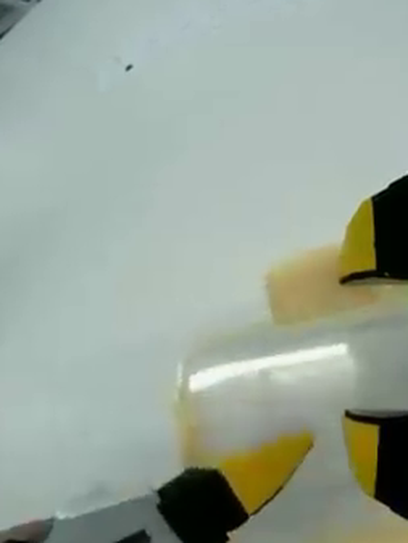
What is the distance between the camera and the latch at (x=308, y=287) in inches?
9
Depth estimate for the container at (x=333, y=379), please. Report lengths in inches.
8
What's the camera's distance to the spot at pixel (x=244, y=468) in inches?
4
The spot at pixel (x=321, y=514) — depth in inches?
7
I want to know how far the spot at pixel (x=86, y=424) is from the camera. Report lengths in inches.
11
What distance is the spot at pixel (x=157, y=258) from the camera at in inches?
11
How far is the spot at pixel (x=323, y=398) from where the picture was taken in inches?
8
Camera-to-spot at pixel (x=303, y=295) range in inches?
9
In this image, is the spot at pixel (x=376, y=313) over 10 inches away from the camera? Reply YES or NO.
NO
